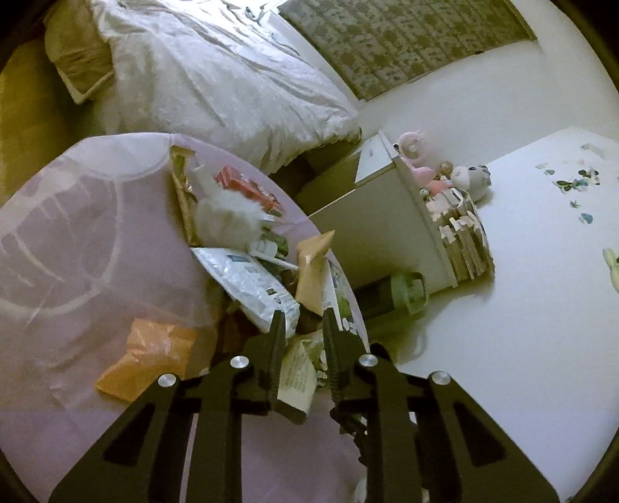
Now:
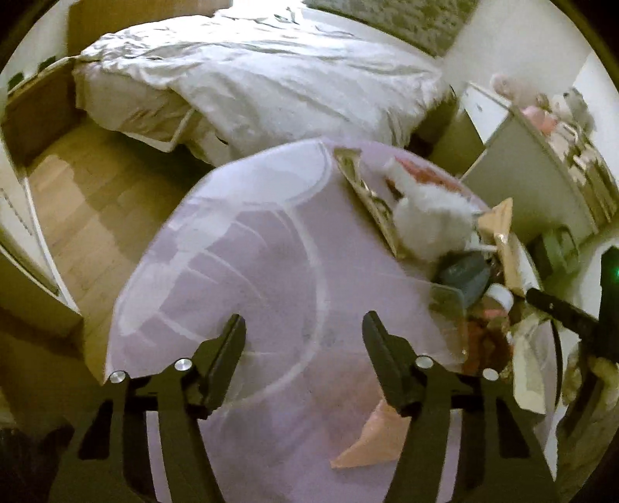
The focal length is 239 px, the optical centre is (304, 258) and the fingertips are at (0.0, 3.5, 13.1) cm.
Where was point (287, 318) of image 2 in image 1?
[87, 259]
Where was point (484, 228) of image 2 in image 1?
[299, 249]
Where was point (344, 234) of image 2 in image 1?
[151, 213]
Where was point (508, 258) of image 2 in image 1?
[309, 276]
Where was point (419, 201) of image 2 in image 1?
[213, 200]
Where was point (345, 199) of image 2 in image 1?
[164, 187]
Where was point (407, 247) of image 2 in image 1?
[199, 237]
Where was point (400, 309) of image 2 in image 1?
[176, 280]
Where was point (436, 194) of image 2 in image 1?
[234, 199]
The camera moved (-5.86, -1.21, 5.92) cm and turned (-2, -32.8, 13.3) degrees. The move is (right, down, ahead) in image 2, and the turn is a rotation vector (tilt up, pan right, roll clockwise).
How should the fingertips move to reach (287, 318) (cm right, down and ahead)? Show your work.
Match in image 1: (87, 259)
Lens distortion: too large to triangulate
Depth ≈ 13.7 cm
Right of the camera = (x − centre x) × depth ÷ focal length = (287 − 304) × 13.7 ÷ 239 = -1.0 cm
Down from the camera = (y − centre y) × depth ÷ focal length = (318 − 258) × 13.7 ÷ 239 = 3.4 cm
Offset = (right, down, depth) − fingertips = (-1.0, 3.4, 13.7) − (0.0, 3.5, 13.1) = (-1.0, -0.1, 0.6) cm
Between the fingers? maybe
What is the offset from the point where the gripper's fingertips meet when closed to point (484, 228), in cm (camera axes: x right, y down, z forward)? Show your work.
Match in image 1: (299, 249)
Lens distortion: too large to triangulate
Depth ≈ 22.4 cm
Right of the camera ≈ 21.5 cm
Down from the camera ≈ -3.6 cm
Offset = (right, down, depth) − fingertips = (21.5, -3.6, 22.4) − (0.0, 3.5, 13.1) = (21.5, -7.1, 9.3) cm
Between the fingers? no
